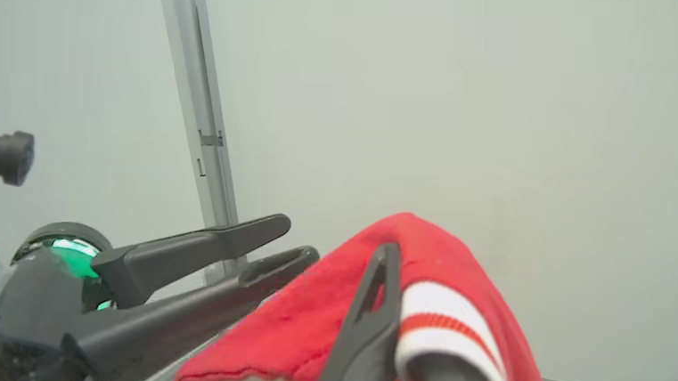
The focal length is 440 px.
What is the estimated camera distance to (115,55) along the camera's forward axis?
2.395ft

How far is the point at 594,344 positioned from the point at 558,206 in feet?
0.782

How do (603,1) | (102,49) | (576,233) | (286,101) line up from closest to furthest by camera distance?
(603,1), (576,233), (102,49), (286,101)

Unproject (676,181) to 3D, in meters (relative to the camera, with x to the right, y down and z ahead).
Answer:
(0.460, -0.014, 0.545)

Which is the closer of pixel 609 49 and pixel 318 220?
pixel 609 49

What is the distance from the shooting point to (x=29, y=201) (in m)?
0.640

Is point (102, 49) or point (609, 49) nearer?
point (609, 49)

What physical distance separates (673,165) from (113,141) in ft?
2.723

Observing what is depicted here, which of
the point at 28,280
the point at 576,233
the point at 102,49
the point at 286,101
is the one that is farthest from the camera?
the point at 286,101

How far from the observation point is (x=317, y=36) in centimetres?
78.1

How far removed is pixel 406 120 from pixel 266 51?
0.302 meters

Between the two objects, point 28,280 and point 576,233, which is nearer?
point 28,280

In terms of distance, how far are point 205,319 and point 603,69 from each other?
610mm

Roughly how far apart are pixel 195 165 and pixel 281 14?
12.54 inches

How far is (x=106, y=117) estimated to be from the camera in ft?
2.368

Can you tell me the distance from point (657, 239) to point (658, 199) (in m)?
0.060

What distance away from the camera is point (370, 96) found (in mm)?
758

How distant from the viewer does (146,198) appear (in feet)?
2.584

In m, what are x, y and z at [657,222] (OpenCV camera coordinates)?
(0.451, 0.045, 0.568)

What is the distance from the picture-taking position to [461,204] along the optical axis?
0.716 metres

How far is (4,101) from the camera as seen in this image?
0.609 meters

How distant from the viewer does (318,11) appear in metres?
0.768

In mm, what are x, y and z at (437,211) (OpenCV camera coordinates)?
(170, 37, 741)
